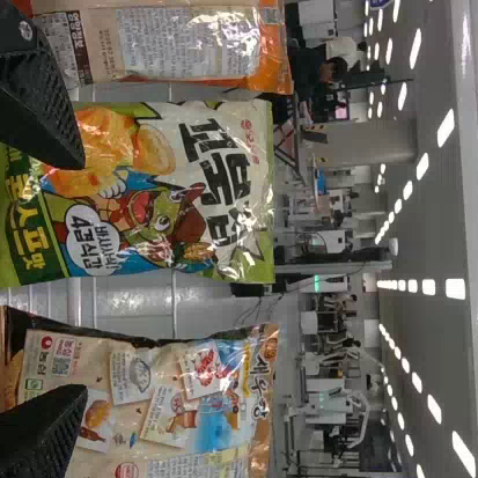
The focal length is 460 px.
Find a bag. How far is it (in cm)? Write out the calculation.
Location: (173, 190)
Edge pixels: (125, 104), (131, 272)
Size in the image = sqrt((131 - 125)^2 + (272 - 104)^2) = 168 px
Actual size: about 12.7 cm
Depth = focal length * actual size / size in the image = 460 * 12.7 / 168 = 34.8 cm
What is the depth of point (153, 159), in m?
0.348
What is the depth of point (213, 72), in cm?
38.1
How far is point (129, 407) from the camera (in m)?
0.306
